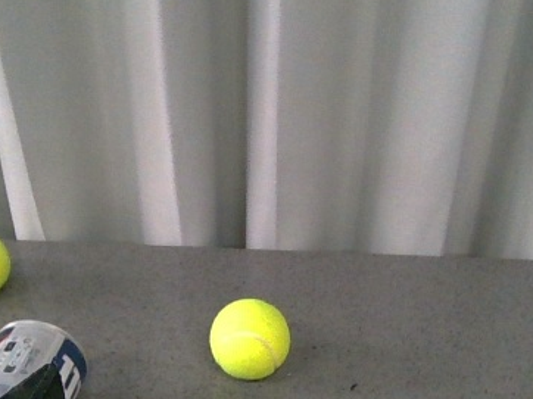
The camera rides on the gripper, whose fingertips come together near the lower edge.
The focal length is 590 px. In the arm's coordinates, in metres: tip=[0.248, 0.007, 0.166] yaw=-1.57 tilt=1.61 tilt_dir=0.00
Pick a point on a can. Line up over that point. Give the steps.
Can: pixel (25, 345)
Where the gripper would land: below the picture
Offset right in the picture: about -0.178 m
Offset up in the picture: about 0.268 m
Picture right, in the arm's axes = (cos(yaw), sin(yaw)) = (cos(-1.57), sin(-1.57)) = (0.001, -1.000)
Picture up, in the arm's axes = (-sin(yaw), cos(yaw)) = (1.000, 0.001)
Move = offset right * picture right + offset up * picture up = -0.178 * (0.001, -1.000) + 0.268 * (1.000, 0.001) = (0.268, 0.178) m
New position = tip + move = (0.248, 0.007) + (0.268, 0.178) = (0.516, 0.185) m
Length of the move = sqrt(0.268^2 + 0.178^2) = 0.322 m
Lined up to begin with (within 0.02 m)? 0.322 >= 0.02, so no
